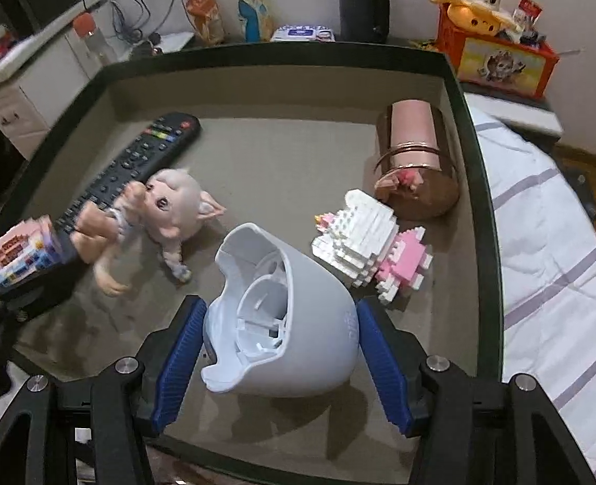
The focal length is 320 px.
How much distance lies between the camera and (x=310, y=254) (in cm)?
17.1

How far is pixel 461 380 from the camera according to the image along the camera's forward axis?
2.71 inches

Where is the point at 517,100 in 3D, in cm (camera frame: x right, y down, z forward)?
(60.6, -37.1, 66.3)

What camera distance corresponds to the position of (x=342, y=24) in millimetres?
763

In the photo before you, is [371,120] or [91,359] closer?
[91,359]

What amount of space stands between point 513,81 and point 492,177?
75.9 centimetres

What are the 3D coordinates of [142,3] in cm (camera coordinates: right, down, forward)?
(-54.2, -84.0, 80.6)

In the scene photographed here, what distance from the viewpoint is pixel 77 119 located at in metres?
0.20

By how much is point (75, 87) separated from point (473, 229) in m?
1.15

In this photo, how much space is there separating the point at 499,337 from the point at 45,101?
43.49 inches

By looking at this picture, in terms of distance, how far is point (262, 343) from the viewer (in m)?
0.11

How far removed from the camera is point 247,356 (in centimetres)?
9.9

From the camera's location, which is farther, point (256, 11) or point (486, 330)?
point (256, 11)

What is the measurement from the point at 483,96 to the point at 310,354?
863mm

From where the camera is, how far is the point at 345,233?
0.14 m

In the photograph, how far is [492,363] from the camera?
88 mm

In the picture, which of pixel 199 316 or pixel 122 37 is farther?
pixel 122 37
